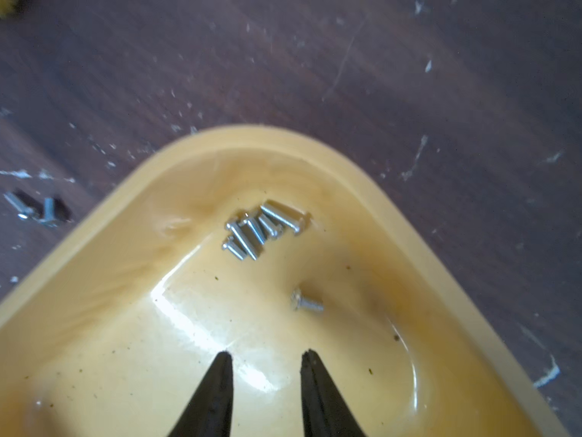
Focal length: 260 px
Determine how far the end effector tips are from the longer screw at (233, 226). 6.4 cm
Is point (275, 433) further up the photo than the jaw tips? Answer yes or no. no
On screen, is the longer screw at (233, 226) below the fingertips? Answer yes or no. no
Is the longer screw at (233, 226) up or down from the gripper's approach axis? up
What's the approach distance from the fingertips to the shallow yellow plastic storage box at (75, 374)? 3.9 cm
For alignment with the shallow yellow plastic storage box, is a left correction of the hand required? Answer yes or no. yes
